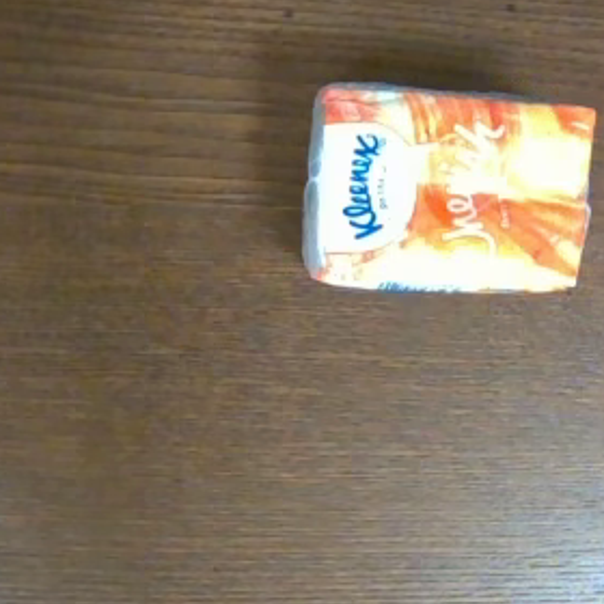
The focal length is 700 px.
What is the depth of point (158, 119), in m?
0.207
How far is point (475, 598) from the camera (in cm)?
22.6
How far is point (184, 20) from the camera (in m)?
0.205
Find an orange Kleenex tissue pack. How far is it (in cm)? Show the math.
Pixel: (447, 186)
Edge pixels: (309, 181), (586, 206)
Size in pixels = √((586 - 309)² + (206 - 181)²) = 278 px
True size ≈ 7.7 cm
Depth = focal length · true size / size in pixels = 700 · 7.7 / 278 = 19.4 cm
